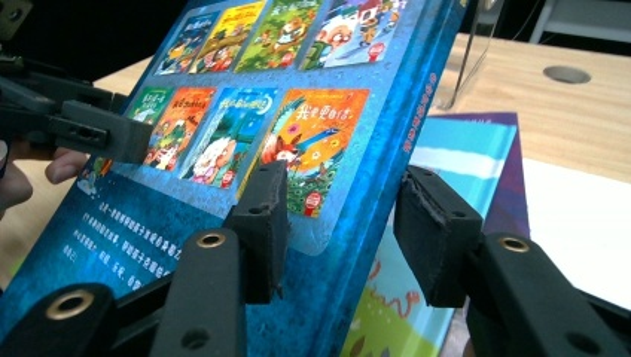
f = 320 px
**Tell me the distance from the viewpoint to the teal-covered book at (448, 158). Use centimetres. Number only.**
21.3

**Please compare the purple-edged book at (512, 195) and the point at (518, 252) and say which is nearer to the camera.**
point at (518, 252)

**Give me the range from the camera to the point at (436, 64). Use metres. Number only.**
0.097

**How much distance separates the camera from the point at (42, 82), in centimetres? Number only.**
20.0

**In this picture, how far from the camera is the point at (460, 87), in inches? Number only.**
13.5

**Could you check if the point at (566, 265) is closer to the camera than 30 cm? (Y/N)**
Y

